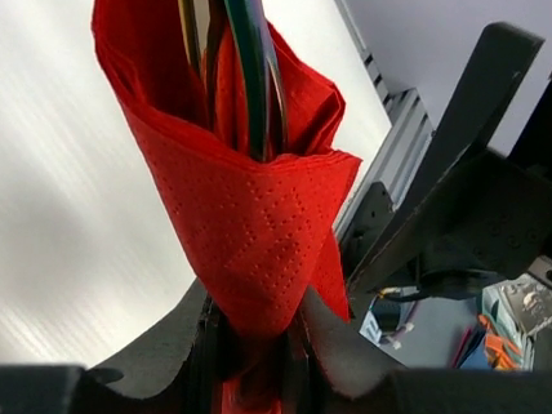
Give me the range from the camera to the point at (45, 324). 26.8cm
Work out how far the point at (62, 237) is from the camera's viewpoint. 28.4cm
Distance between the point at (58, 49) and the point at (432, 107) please 56.4cm
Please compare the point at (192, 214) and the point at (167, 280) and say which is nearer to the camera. the point at (192, 214)
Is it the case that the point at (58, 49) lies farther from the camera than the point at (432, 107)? no
